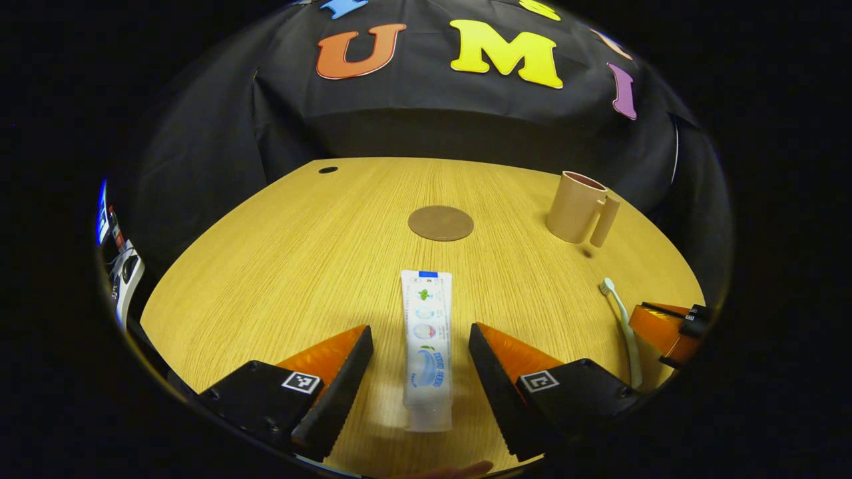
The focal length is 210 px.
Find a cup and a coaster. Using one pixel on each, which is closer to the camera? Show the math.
Cup: pixel (576, 207), depth ≈ 23.0 cm
Coaster: pixel (440, 223), depth ≈ 29.0 cm
Compare the depths: 23.0 < 29.0
Closer to the camera: cup
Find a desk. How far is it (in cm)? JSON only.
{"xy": [280, 266], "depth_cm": 20.2}
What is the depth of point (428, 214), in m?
0.311
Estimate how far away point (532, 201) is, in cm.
37.4
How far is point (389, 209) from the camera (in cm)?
31.9
